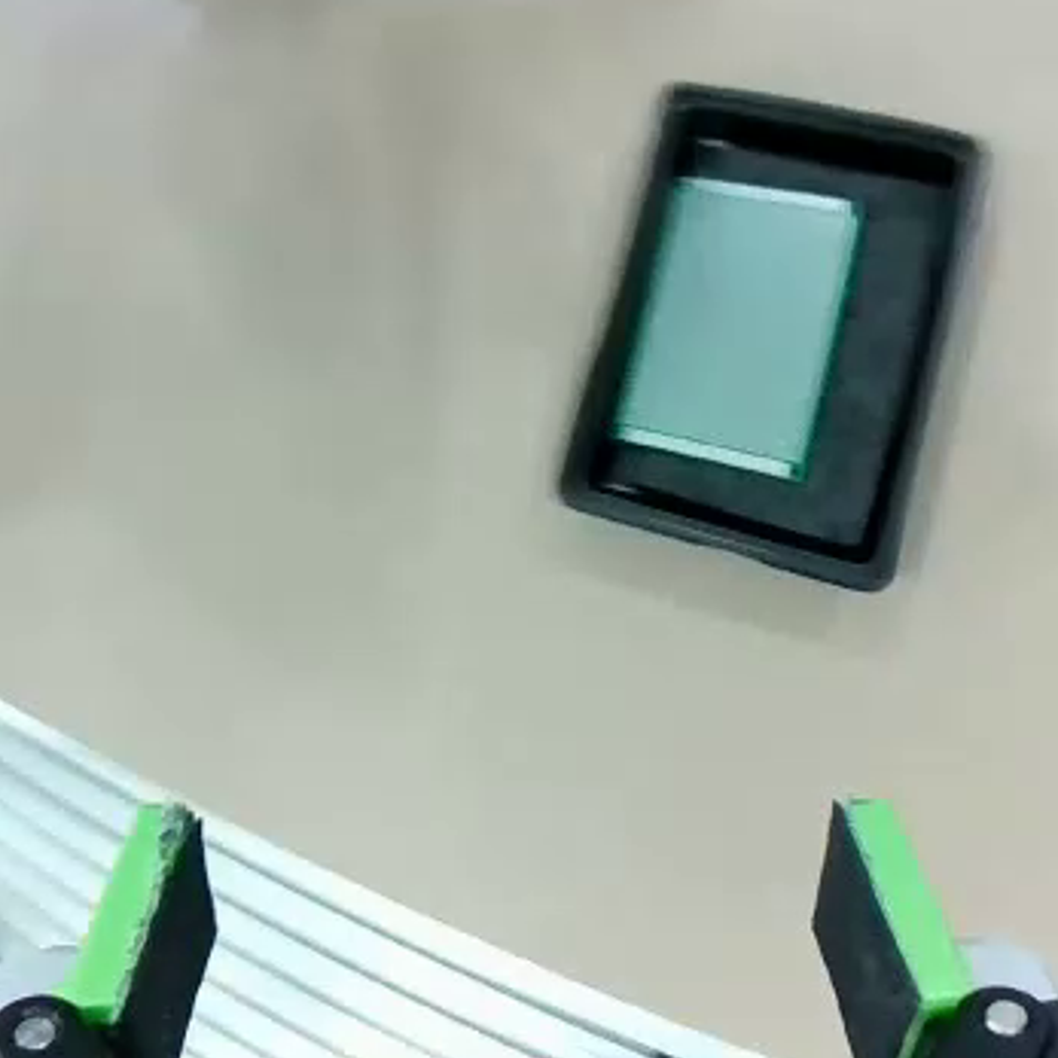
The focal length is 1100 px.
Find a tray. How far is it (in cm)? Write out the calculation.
Location: (913, 346)
Opposite edges: (619, 283), (931, 369)
Size in pixels = √((931 - 619)² + (369 - 283)²) = 324 px
Actual size ≈ 13.2 cm
Distance = focal length × actual size / size in pixels = 1100 × 13.2 / 324 = 44.8 cm
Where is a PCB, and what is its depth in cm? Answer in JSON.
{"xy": [739, 330], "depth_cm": 44.2}
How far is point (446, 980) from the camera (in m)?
0.614
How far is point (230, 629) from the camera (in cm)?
52.6
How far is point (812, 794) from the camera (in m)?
0.420
